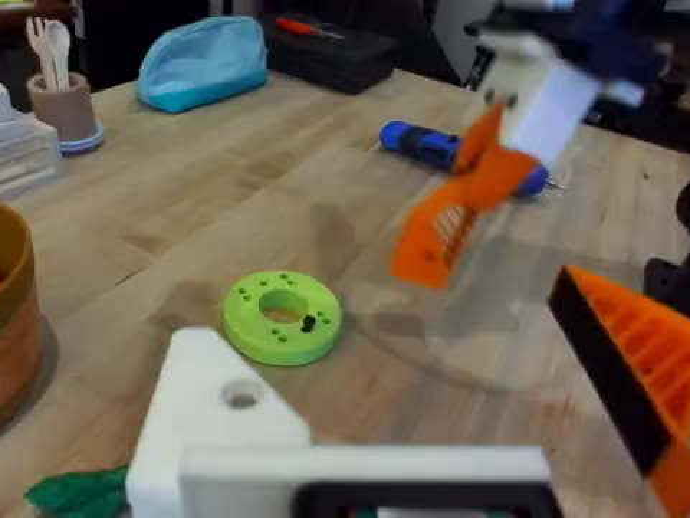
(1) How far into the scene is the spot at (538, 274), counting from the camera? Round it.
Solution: 51 centimeters.
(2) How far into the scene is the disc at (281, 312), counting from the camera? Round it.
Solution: 40 centimeters.
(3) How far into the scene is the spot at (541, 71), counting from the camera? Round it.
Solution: 29 centimeters.
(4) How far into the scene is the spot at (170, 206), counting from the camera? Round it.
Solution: 50 centimeters.
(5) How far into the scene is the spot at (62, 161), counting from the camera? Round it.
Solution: 53 centimeters.
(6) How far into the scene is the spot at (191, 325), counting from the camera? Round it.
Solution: 38 centimeters.
